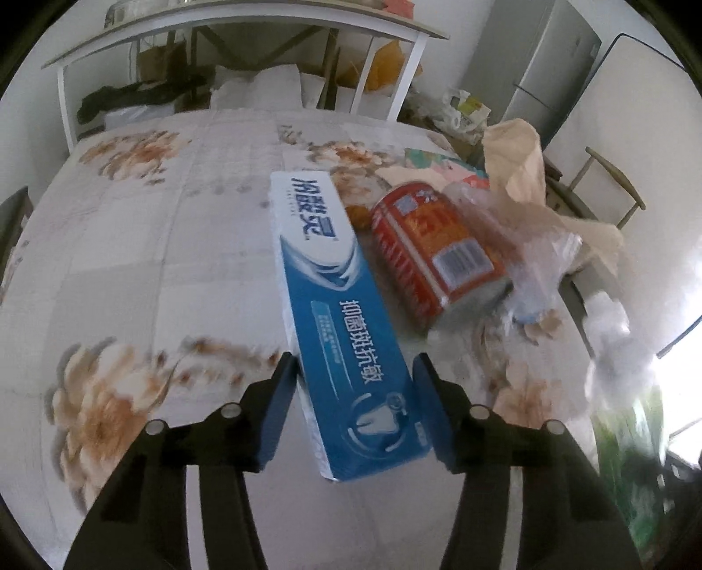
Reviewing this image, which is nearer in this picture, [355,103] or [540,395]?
[540,395]

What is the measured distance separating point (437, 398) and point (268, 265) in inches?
5.33

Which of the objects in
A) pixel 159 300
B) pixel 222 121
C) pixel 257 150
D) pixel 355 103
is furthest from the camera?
pixel 355 103

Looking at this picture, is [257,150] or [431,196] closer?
[431,196]

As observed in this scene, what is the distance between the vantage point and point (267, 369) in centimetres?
13.5

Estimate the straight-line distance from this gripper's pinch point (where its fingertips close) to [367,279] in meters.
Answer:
0.044

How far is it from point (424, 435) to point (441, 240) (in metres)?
0.097

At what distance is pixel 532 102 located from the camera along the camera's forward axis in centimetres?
109.1

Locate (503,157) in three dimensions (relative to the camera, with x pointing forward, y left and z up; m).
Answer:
(0.117, -0.084, 0.076)

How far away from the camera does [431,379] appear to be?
9.2 cm

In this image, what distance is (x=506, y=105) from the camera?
3.805 ft

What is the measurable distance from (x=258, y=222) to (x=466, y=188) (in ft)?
0.514

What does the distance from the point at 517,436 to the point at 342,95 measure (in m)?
1.611

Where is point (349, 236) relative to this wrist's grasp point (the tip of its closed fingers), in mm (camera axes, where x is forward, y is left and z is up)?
(22, 1, 68)

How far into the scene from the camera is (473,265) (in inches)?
5.02

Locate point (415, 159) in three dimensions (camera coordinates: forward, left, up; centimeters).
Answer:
(31.4, -8.5, 17.7)

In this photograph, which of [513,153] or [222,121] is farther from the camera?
[222,121]

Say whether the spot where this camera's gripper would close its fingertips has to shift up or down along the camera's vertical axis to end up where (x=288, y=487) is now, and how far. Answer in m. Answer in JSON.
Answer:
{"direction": "down", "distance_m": 0.056}

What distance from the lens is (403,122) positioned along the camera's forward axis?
1.368 meters

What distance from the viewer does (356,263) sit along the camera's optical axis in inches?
5.60

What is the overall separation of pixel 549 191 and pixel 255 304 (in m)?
1.326

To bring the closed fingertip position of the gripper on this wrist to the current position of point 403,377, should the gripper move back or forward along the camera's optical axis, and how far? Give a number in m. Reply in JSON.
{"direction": "back", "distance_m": 0.019}

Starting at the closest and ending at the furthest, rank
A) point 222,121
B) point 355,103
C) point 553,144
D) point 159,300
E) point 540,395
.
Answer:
point 159,300 → point 540,395 → point 222,121 → point 355,103 → point 553,144

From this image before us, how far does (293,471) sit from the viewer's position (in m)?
0.107

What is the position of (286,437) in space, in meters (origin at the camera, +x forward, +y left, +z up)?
(0.116, 0.032, -0.070)

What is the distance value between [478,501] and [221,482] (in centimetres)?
5.9

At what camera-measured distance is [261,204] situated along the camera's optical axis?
0.209 m
